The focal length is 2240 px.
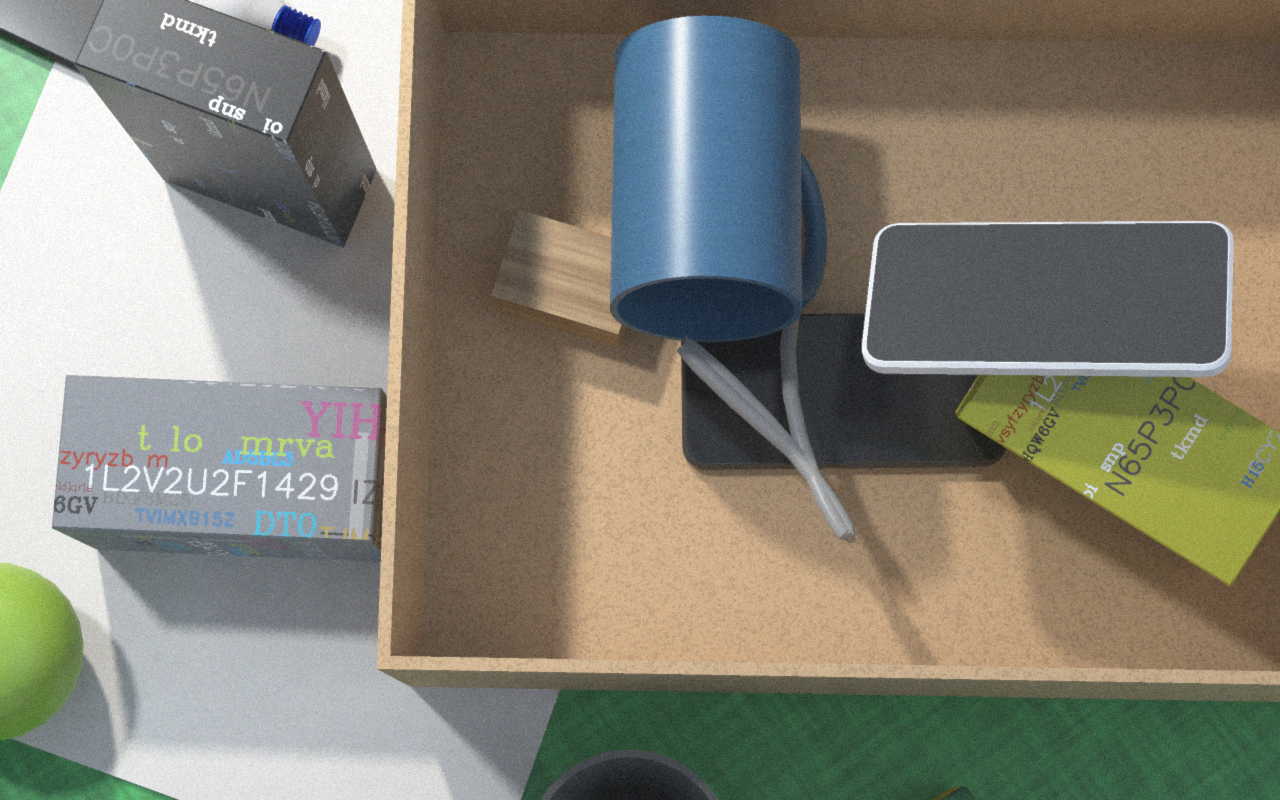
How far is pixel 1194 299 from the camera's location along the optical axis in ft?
2.834

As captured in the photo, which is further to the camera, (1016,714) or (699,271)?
(1016,714)

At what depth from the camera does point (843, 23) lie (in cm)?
99.4

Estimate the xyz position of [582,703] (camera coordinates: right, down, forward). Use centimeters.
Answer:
(-2.5, 13.1, 96.4)

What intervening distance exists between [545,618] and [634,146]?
0.683ft

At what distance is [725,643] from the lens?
963 mm

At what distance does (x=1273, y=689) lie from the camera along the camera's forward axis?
2.866 ft

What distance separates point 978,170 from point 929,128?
0.095ft

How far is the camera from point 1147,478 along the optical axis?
2.914ft

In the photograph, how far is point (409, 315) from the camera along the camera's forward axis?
893mm

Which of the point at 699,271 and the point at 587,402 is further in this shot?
the point at 587,402

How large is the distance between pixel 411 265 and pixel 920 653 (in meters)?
0.275

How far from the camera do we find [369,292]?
99.5 cm

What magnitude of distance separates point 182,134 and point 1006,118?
1.198ft

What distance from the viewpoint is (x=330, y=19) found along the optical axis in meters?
1.018

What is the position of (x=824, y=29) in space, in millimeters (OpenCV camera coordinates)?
(83, -166, 1002)
